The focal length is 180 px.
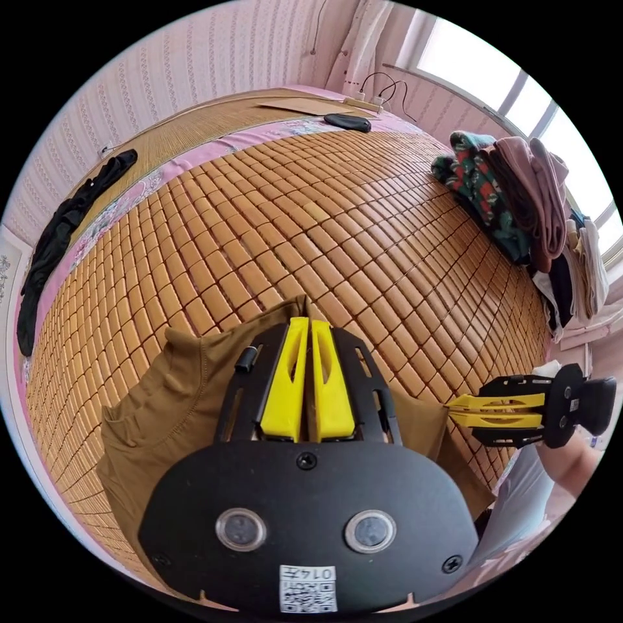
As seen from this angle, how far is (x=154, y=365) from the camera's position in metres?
0.165

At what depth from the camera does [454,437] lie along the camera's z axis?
0.183 metres

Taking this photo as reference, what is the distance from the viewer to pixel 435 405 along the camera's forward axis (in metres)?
0.195

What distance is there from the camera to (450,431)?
0.186 metres
